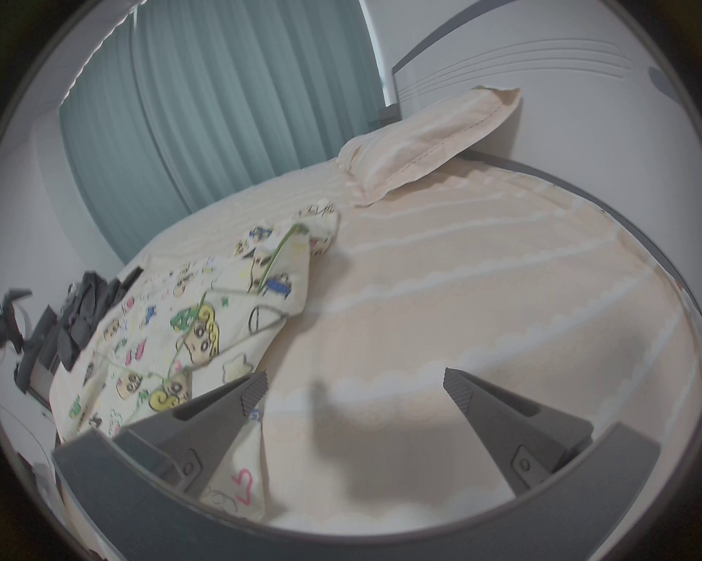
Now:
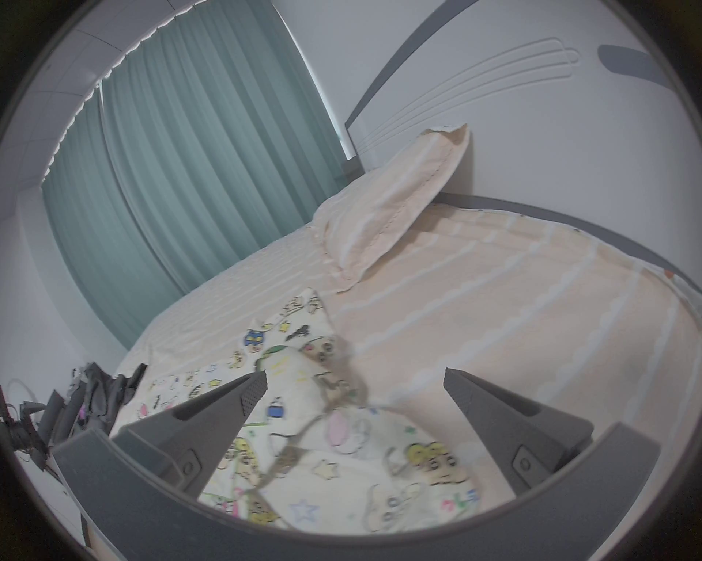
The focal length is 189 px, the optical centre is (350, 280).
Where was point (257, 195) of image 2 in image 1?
[285, 124]
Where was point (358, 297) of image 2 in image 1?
[377, 212]
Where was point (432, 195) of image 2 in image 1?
[471, 141]
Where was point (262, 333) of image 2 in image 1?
[270, 230]
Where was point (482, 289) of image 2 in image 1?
[505, 226]
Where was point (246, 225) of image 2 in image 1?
[267, 153]
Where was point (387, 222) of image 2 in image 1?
[420, 153]
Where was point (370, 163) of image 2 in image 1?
[411, 110]
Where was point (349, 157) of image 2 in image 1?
[388, 103]
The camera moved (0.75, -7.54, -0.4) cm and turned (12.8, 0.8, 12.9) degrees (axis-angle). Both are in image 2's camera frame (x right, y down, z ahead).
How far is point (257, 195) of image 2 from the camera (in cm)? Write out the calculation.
Match in image 1: (285, 124)
Lens distortion: too large to triangulate
Estimated depth ≈ 121.9 cm
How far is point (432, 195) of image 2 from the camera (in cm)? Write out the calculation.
Match in image 1: (471, 141)
Lens distortion: too large to triangulate
Estimated depth ≈ 34.1 cm
